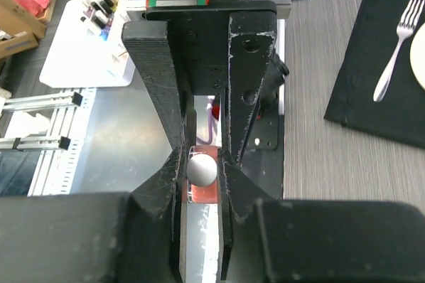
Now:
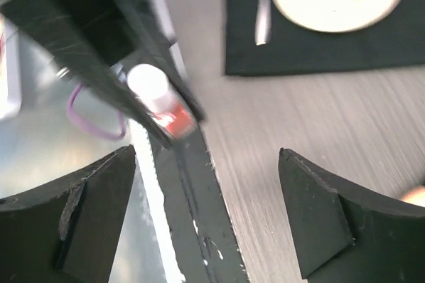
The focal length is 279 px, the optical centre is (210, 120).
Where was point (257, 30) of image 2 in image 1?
[378, 86]
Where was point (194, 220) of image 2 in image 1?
hidden
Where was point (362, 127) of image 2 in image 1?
out of view
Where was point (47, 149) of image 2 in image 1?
[140, 126]
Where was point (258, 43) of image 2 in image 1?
[374, 99]
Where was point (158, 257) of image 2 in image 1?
[201, 263]
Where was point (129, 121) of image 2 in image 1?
[218, 128]
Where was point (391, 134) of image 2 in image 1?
out of view
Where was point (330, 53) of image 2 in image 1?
out of view
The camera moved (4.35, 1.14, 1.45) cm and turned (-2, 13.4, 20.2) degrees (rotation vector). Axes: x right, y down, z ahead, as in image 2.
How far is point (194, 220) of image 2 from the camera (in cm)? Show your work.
In image 1: hidden, so can't triangulate
Estimated depth ≈ 46.2 cm
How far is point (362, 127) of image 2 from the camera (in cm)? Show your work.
In image 1: out of view, so can't triangulate
Estimated depth ≈ 43.7 cm
